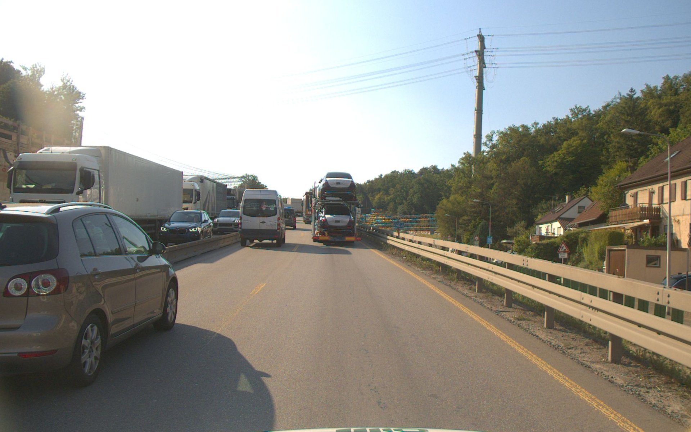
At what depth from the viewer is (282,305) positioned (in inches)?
387

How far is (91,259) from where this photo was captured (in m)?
5.25

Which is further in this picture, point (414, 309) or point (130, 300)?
point (414, 309)

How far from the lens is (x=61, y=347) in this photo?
4.63 metres

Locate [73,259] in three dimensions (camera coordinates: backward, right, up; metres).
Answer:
(-5.02, -2.39, -0.39)

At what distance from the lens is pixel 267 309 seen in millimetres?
9197

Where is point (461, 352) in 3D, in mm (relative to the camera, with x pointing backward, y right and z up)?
(-6526, 1239, -1501)

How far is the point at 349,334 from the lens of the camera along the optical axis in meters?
7.39

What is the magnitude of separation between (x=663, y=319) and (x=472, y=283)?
28.8 ft

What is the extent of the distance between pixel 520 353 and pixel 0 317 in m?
5.17

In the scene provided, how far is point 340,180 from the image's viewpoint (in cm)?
2993

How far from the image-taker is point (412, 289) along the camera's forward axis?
1210cm

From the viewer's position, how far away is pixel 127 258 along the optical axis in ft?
20.6

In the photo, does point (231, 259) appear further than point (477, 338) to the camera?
Yes

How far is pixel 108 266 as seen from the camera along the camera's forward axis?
5.53 m

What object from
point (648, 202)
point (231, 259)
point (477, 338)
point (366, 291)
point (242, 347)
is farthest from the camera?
point (648, 202)

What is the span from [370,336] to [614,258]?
34551mm

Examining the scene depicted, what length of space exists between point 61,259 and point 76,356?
0.82 meters

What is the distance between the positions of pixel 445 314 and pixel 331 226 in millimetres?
22626

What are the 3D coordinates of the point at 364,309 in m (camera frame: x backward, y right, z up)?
(-9.48, 0.21, -1.50)

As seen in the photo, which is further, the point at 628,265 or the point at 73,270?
the point at 628,265

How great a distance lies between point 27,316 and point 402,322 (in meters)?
5.35

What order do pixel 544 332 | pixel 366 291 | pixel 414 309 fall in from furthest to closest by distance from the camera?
pixel 366 291
pixel 414 309
pixel 544 332
